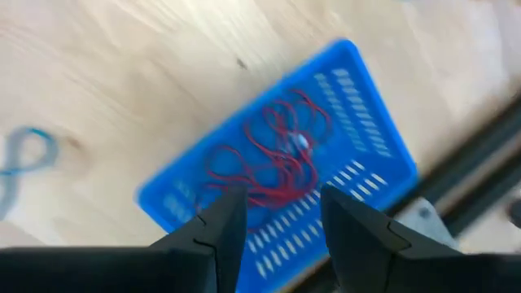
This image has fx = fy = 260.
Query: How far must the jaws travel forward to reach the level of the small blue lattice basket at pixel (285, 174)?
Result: The small blue lattice basket at pixel (285, 174): 10.4 cm.
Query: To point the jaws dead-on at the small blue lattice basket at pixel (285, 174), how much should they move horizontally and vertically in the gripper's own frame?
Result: To center the small blue lattice basket at pixel (285, 174) on the tool axis, the gripper moves 0.9 cm to the right and 4.3 cm down.
